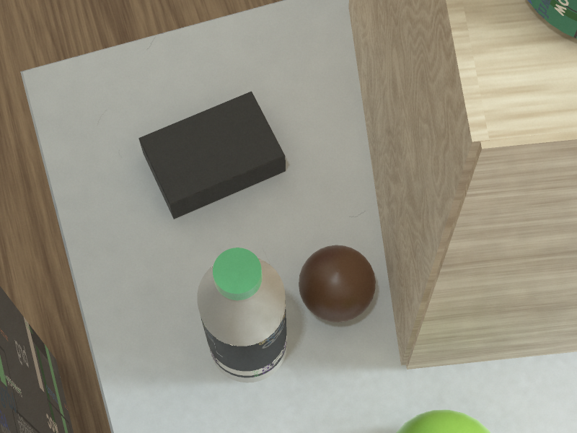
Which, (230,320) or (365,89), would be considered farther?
(365,89)

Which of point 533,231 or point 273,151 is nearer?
point 533,231

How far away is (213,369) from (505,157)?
39.3 cm

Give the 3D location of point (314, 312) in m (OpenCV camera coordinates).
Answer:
(0.019, 0.070, 0.815)

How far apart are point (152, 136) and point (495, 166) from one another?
1.380 feet

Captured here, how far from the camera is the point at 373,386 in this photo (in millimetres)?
824

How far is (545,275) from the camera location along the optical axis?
0.66 m

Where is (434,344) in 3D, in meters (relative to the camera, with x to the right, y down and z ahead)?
(0.101, 0.088, 0.772)

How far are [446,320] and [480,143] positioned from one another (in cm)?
25.4

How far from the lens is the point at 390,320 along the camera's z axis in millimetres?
843

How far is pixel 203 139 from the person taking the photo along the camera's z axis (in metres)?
0.87

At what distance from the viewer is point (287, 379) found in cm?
82.6

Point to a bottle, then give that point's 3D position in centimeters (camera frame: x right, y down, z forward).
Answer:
(244, 315), at (-2.8, 6.3, 70.6)

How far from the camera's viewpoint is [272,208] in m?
0.88

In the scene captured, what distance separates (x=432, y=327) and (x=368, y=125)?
0.709 ft

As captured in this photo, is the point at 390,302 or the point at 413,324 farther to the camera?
the point at 390,302

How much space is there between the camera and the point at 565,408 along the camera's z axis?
0.82 m

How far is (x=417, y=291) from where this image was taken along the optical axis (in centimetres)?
70.3
